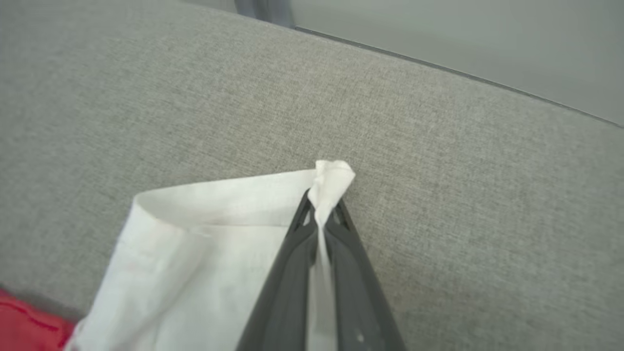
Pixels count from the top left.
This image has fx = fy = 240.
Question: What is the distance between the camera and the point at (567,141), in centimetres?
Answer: approx. 12.8 cm

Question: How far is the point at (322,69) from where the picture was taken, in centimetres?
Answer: approx. 14.3 cm

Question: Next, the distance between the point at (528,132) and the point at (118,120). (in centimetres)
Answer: approx. 22.7 cm

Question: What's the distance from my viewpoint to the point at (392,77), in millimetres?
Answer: approx. 141 mm

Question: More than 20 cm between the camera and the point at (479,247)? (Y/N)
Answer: N

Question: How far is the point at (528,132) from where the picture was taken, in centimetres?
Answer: approx. 13.0 cm

